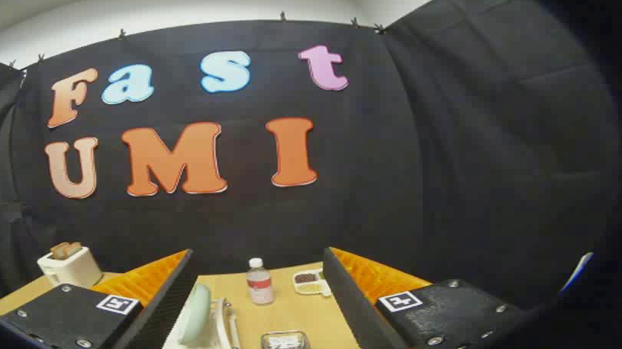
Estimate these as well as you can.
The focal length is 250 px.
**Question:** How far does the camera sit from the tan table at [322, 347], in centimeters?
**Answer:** About 39.2 centimeters.

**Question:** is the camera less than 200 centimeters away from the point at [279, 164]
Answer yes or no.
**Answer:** yes

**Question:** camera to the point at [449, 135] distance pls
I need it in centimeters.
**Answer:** About 82.1 centimeters from the camera.

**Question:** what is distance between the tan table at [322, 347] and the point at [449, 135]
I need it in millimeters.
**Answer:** The distance is about 851 millimeters.

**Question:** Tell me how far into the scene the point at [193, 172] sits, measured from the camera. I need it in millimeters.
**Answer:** Roughly 731 millimeters from the viewpoint.

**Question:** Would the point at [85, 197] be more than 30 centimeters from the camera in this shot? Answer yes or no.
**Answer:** yes

